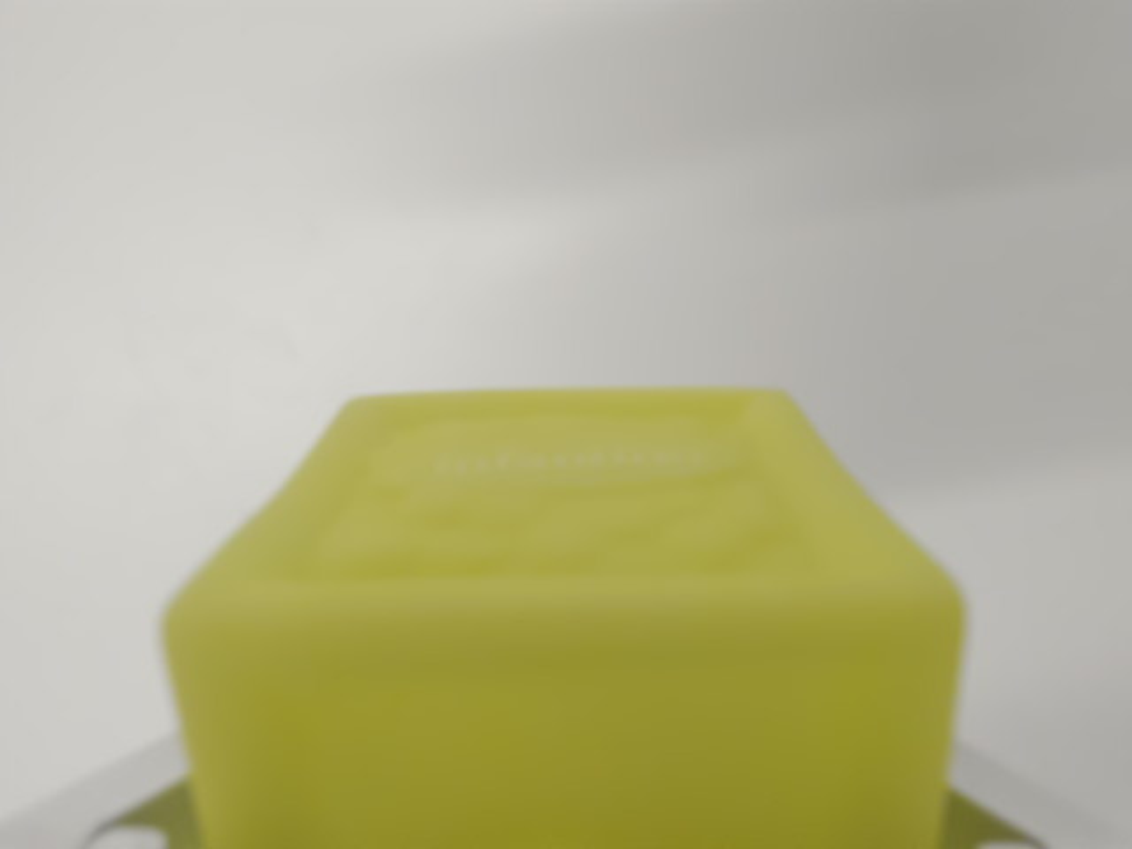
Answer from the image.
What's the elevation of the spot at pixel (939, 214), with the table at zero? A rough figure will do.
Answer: The spot at pixel (939, 214) is 0 centimetres above the table.
